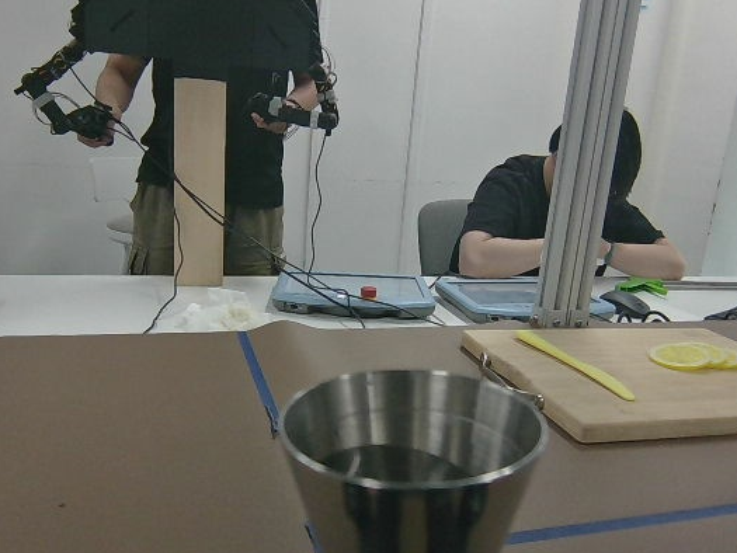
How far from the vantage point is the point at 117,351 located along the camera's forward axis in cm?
63.9

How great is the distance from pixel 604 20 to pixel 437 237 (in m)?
1.199

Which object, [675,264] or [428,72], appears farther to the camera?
[428,72]

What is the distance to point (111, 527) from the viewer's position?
14.53 inches

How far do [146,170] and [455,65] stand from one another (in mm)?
1544

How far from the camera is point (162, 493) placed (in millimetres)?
406

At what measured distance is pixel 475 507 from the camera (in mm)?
181

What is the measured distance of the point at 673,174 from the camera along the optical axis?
103.70 inches

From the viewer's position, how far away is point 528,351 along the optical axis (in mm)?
673

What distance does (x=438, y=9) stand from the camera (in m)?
2.640

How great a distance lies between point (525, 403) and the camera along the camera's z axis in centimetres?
21.4

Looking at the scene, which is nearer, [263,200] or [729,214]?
[263,200]

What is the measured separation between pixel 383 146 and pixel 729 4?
1.363 metres

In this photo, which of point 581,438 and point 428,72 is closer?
point 581,438

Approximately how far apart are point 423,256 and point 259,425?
1492mm

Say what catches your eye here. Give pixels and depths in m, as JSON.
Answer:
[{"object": "jigger", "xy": [410, 494], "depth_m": 0.176}]

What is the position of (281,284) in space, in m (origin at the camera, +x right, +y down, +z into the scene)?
(-0.167, 0.015, 1.245)

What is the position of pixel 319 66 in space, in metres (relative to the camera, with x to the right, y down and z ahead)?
(-0.098, -0.416, 1.305)
